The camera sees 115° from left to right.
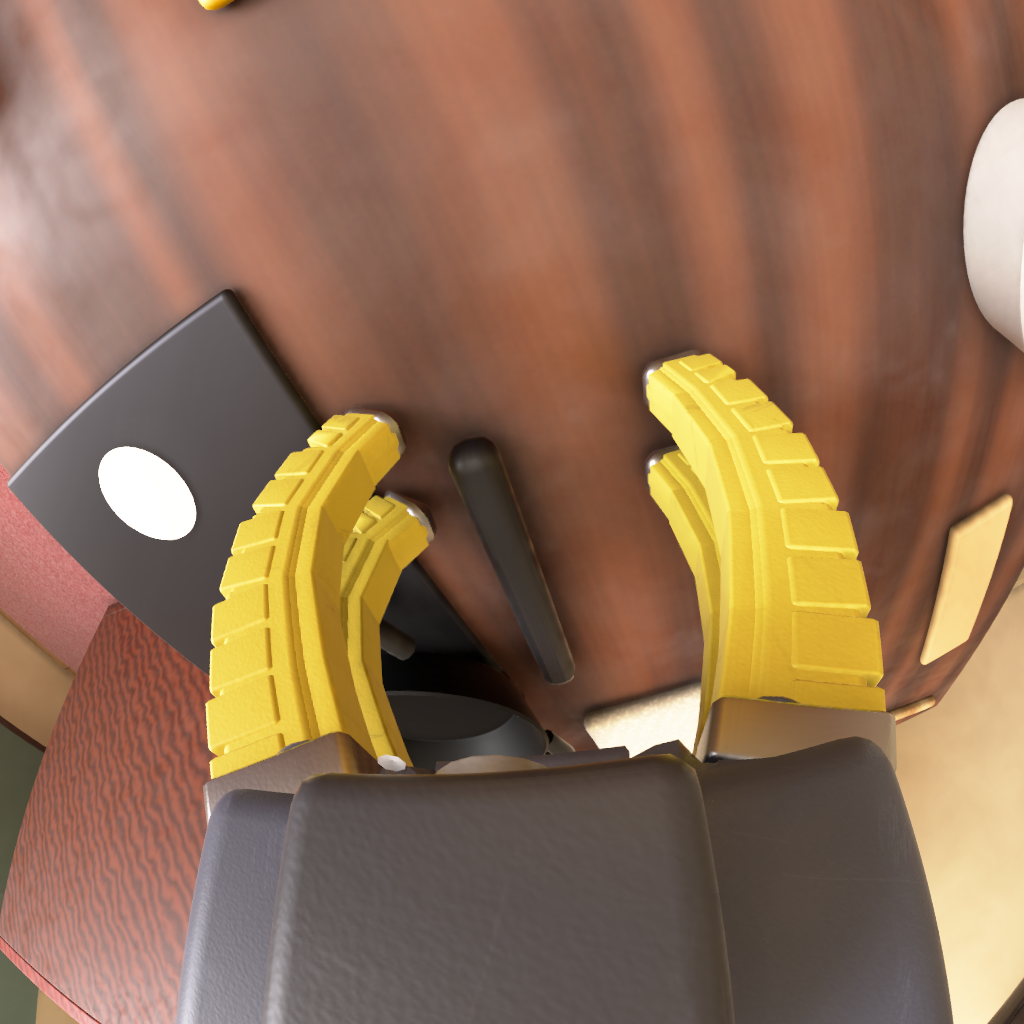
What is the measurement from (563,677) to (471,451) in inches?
4.72

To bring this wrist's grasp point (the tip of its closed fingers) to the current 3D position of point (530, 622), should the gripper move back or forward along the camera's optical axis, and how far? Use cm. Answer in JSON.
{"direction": "forward", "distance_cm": 3.7}

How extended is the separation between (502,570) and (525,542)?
0.013 metres

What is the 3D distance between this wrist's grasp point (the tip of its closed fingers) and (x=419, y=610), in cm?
8.2

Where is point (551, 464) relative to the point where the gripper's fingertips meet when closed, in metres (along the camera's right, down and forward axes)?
(0.007, 0.004, 0.008)

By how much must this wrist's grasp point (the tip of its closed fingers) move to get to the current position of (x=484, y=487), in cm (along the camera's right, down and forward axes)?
(-1.2, 1.1, -0.5)

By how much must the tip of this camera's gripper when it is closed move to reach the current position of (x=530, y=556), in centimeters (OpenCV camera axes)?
(0.1, 3.2, 1.8)

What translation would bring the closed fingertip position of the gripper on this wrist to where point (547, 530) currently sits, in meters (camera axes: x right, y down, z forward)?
(0.007, 0.024, 0.027)

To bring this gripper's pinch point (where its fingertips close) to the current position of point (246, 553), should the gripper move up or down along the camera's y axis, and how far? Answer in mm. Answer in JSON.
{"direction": "down", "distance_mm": 27}

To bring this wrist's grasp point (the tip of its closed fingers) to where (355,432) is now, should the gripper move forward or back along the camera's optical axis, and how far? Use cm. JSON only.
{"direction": "back", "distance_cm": 1.9}

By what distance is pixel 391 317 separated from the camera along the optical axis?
4.76 inches

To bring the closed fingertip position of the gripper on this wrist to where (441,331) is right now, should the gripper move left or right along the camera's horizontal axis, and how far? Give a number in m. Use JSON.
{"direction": "left", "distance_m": 0.023}

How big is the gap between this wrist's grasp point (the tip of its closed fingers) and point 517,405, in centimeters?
1.3

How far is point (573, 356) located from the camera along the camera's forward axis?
5.15 inches

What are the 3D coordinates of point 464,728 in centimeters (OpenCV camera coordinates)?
(-2.5, 11.4, 25.1)

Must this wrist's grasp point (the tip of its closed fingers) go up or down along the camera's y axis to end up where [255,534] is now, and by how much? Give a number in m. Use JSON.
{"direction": "down", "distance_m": 0.023}

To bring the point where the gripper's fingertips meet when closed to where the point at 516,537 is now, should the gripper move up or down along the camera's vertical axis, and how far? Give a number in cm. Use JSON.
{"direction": "down", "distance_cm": 2.6}

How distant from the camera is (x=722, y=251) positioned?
0.111 metres

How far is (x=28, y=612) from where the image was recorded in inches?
58.27
